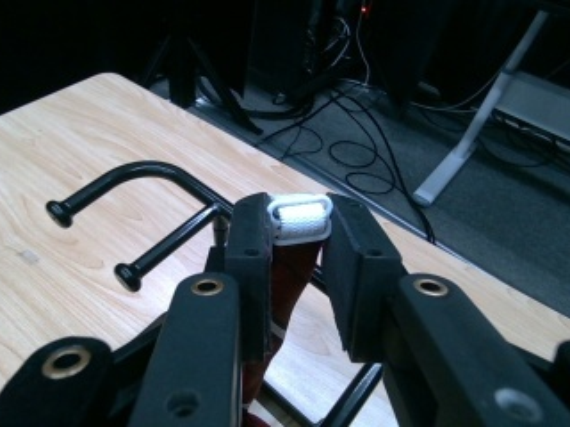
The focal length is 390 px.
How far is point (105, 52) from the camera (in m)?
1.323
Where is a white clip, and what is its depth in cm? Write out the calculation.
Position in the image: (298, 210)
Endpoints: (300, 194), (300, 242)
Size in the image = 242 − 194 = 48 px
Physical size ≈ 1.3 cm
Distance = focal length × physical size ÷ size in the image = 390 × 1.3 ÷ 48 = 10.6 cm
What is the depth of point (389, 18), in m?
1.541
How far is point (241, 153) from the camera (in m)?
0.491
